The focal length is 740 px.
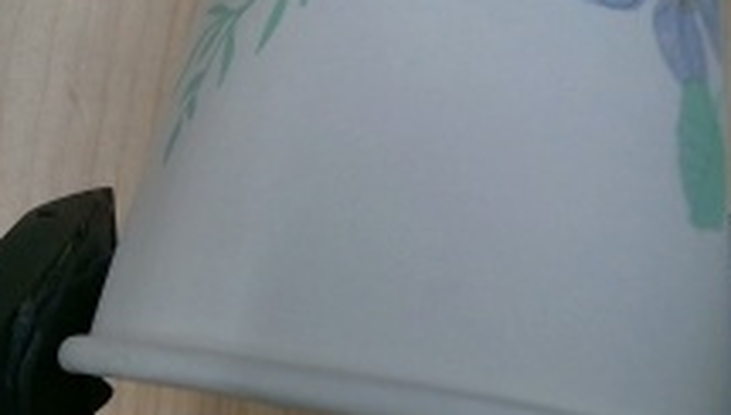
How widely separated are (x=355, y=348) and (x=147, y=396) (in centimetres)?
12.1

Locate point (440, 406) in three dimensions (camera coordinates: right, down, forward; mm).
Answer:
(5, 14, 52)

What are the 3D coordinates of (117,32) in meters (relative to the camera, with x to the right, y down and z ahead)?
(-0.058, -0.041, 0.168)

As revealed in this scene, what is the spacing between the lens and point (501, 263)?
0.180 feet

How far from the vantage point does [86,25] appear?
166 mm

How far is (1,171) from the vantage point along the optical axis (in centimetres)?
15.9

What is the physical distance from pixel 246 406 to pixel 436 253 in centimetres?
12.1

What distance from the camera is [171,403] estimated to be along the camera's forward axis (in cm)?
16.0

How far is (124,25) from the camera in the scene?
0.168 metres

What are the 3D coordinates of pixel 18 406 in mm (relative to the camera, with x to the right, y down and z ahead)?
(-33, 19, 67)

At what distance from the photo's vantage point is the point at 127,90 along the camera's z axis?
0.167 meters

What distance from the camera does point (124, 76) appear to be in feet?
0.547

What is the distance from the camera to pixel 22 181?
0.523ft

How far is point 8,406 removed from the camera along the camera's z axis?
0.218ft

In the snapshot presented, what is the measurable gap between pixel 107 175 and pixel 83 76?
0.024 metres

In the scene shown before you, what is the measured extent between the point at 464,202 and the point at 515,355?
1.2 cm
